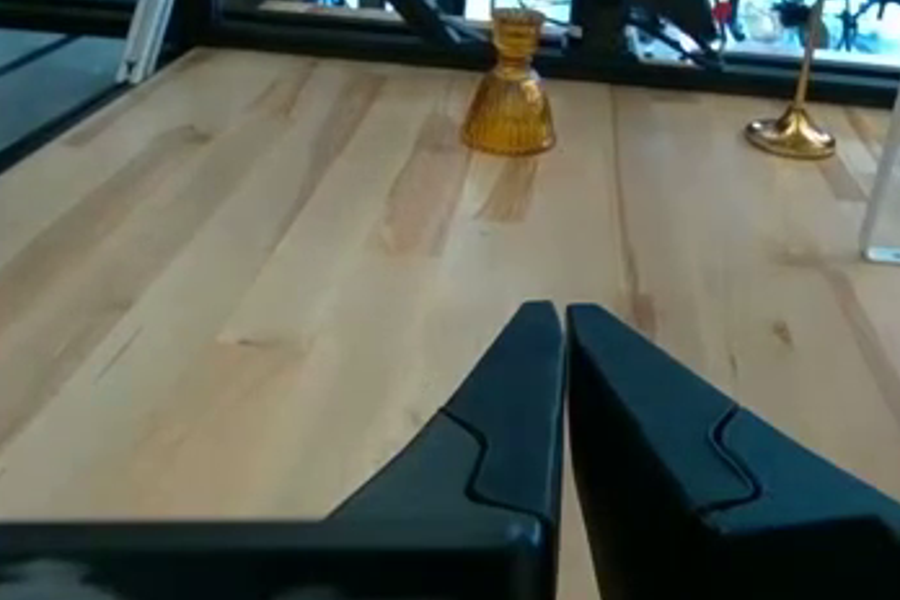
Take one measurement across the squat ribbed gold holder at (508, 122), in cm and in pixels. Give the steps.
Physical size ≈ 9.9 cm
Edge pixels: (508, 9), (508, 153)
Apparent size = 153 - 9 = 144 px
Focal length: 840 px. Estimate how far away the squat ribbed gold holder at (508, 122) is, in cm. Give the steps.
Distance = focal length · physical size / apparent size = 840 · 9.9 / 144 = 57.8 cm
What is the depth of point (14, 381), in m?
0.340
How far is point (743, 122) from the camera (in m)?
0.670
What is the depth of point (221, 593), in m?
0.034
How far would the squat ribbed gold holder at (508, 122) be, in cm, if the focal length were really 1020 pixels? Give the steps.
Distance = focal length · physical size / apparent size = 1020 · 9.9 / 144 = 70.1 cm
